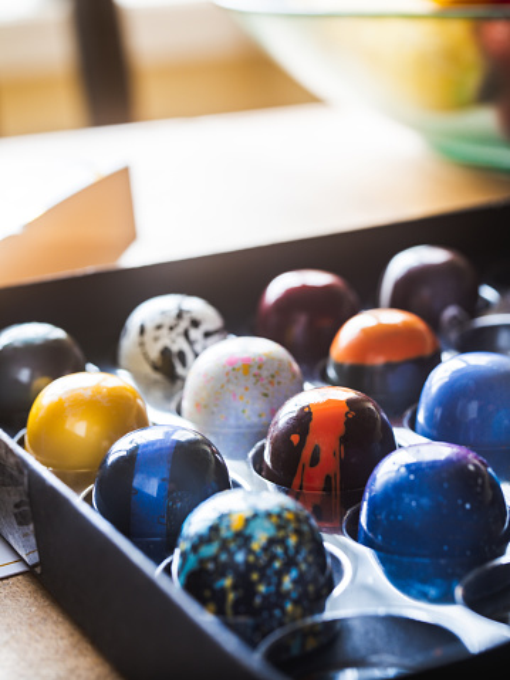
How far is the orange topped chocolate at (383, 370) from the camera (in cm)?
34.2
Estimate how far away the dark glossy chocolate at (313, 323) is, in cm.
36.6
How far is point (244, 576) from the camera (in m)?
0.25
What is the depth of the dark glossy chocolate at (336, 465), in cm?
29.3
